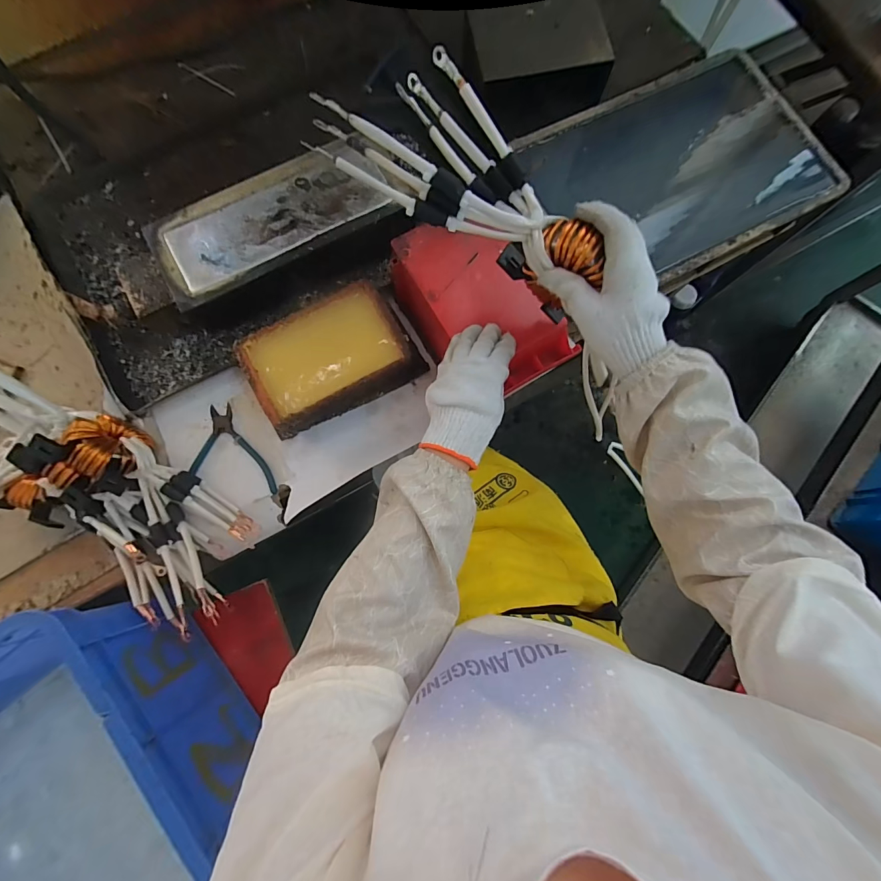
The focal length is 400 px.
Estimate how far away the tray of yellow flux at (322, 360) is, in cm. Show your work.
Edge pixels: (256, 396), (401, 323)
Actual size ≈ 22.5 cm
Size in the image = sqrt((401 - 256)^2 + (396 - 323)^2) = 162 px
Depth = focal length * actual size / size in the image = 400 * 22.5 / 162 = 55.6 cm
